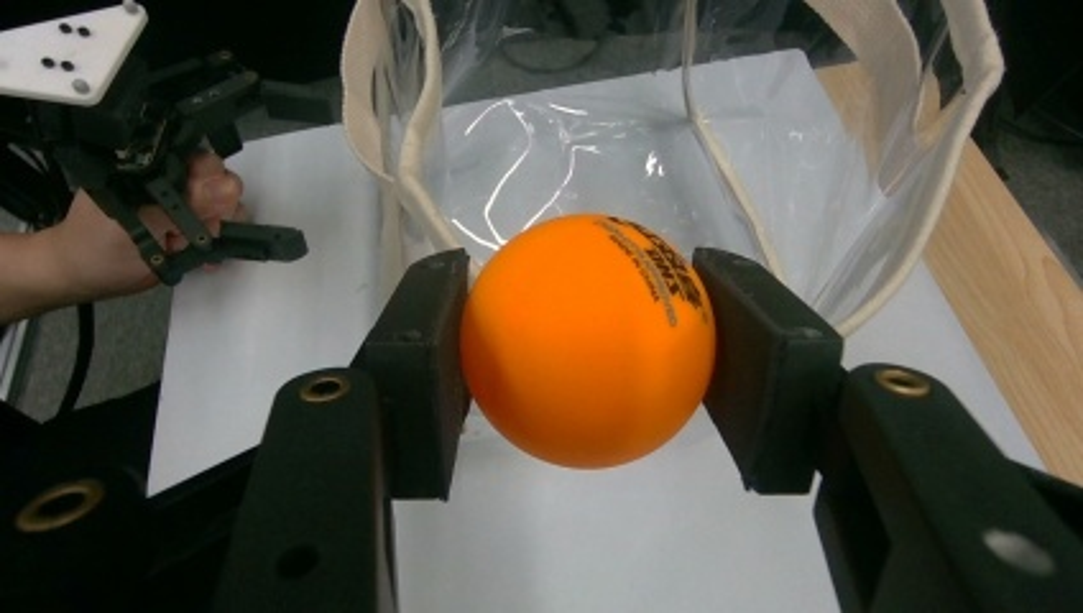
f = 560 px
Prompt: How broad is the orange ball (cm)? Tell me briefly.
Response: About 4.1 centimetres.

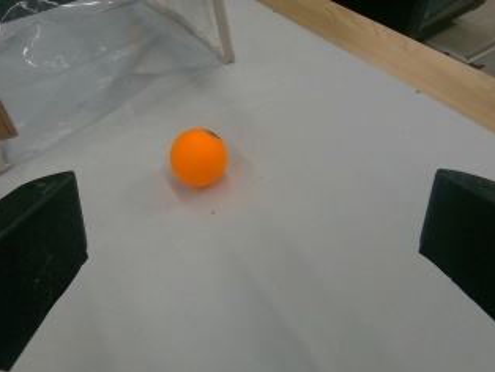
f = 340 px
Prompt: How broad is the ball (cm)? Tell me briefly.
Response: About 4.1 centimetres.

